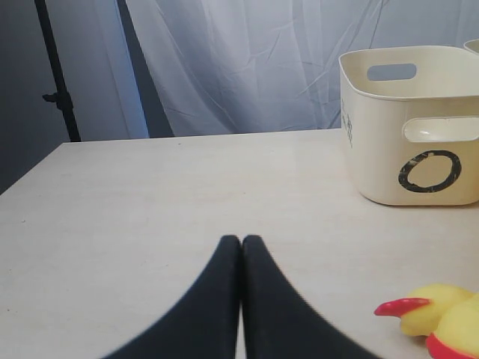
how far left right up down to get on the rubber chicken
Answer in millimeters. Format: JSON Positive means left and up.
=> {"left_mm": -141, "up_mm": -120}
Would the rubber chicken remain out ahead of the end effector after it moves 70 mm forward? Format: JSON
=> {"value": true}
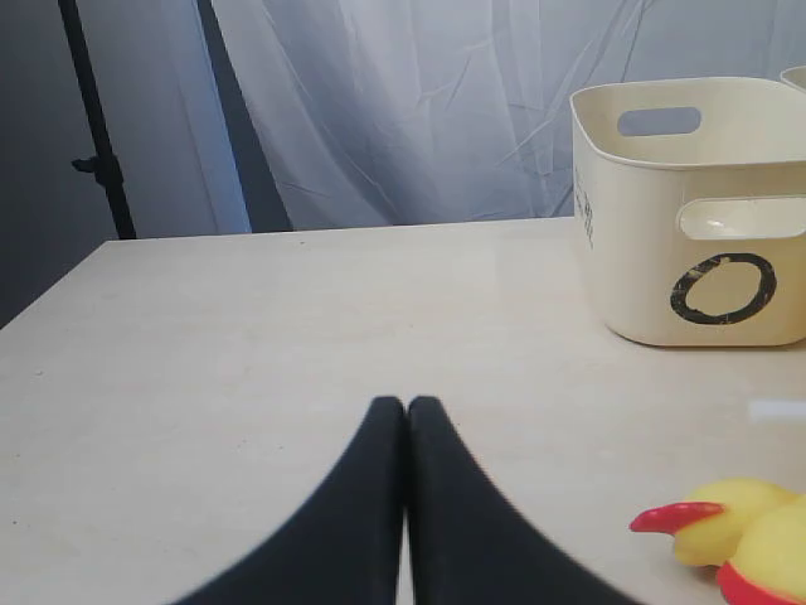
how far left right up down to get on the rubber chicken
Answer in millimeters. Format: JSON Count left and up as positive.
=> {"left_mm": -142, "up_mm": -120}
Would the rubber chicken remain out ahead of the end effector after it moves 73 mm forward? Format: JSON
=> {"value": true}
